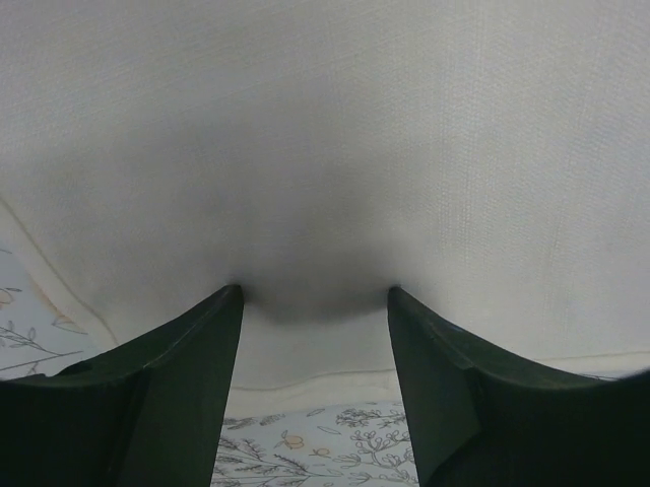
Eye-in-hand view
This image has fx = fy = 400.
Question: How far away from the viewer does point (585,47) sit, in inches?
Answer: The depth at point (585,47) is 3.9 in.

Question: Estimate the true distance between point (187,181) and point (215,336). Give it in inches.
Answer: The estimated distance from point (215,336) to point (187,181) is 1.9 in.

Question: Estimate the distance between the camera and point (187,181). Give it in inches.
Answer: In this image, the depth of point (187,181) is roughly 4.9 in.

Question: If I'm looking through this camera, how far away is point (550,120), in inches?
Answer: As far as I can tell, point (550,120) is 4.3 in from the camera.

